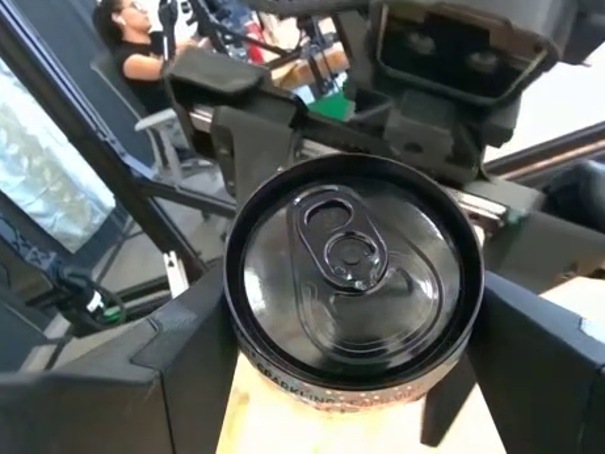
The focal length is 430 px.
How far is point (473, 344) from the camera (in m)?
0.10
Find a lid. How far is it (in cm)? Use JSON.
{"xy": [352, 268], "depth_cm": 8.8}
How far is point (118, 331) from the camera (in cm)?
74.3
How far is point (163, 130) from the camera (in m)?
2.45
